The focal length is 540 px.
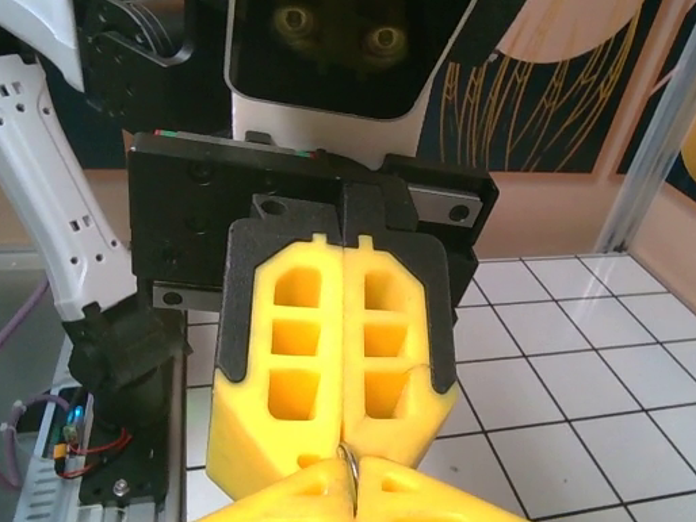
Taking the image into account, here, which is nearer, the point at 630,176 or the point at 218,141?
the point at 218,141

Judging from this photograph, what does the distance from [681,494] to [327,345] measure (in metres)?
0.558

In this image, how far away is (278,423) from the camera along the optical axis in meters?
0.098

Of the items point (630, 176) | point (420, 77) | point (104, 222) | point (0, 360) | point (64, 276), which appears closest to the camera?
point (420, 77)

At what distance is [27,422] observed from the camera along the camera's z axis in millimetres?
493

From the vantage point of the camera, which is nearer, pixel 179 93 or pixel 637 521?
pixel 179 93

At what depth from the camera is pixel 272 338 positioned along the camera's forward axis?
0.363 ft

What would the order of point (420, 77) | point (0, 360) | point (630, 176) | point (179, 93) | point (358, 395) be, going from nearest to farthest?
point (358, 395)
point (420, 77)
point (179, 93)
point (0, 360)
point (630, 176)

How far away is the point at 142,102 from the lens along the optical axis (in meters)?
0.226

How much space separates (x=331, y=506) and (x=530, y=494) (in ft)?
1.605

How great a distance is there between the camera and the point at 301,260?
118 millimetres

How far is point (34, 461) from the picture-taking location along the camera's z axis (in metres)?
0.461

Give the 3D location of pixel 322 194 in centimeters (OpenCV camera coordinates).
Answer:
(-0.7, -1.7, 14.0)

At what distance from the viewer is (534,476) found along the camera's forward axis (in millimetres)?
507

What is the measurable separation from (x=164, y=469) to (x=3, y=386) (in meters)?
0.207

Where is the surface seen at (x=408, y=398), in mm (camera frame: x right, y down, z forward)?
(13, 29, 110)

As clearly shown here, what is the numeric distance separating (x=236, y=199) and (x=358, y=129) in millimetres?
41

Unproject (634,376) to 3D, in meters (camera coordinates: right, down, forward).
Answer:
(0.346, 0.140, 0.639)

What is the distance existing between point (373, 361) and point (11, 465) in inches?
18.98

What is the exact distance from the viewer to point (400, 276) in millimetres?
123

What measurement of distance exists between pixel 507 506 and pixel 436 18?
47.1 cm

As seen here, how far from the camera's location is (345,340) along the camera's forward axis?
0.366ft
